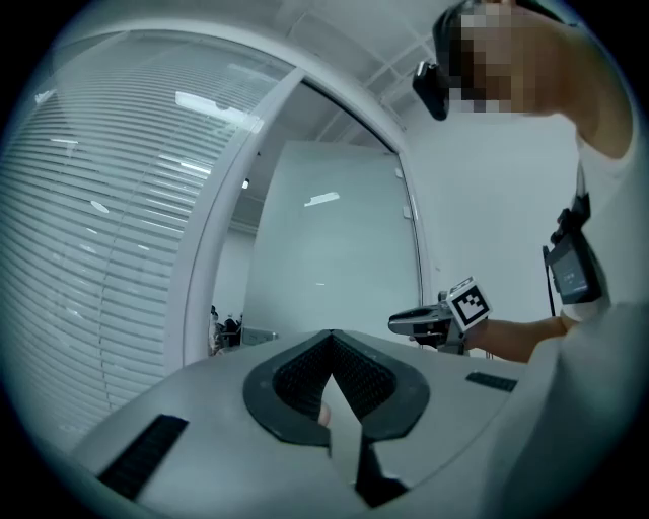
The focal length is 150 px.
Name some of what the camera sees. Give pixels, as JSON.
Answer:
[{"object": "door", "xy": [325, 263]}]

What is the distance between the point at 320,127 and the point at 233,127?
2.21m

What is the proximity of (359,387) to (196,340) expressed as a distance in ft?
0.92

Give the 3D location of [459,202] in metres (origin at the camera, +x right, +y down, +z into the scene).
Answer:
(0.950, -0.397, 0.846)

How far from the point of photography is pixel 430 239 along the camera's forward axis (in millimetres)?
899

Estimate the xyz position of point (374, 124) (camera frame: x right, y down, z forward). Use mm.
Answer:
(352, -972, 870)

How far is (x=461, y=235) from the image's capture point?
32.04 inches

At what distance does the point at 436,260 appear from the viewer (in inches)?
35.21

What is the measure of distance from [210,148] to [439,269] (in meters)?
1.26

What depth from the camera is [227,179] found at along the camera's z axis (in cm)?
27.0

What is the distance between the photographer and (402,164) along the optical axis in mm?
1019

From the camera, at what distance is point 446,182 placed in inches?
36.81

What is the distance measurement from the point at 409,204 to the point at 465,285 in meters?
0.89

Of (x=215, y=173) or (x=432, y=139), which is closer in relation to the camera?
(x=215, y=173)

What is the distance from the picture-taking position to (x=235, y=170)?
0.925 ft

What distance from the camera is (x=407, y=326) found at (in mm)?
264

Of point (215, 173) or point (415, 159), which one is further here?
point (415, 159)

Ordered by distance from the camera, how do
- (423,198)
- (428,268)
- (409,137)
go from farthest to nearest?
(409,137), (423,198), (428,268)
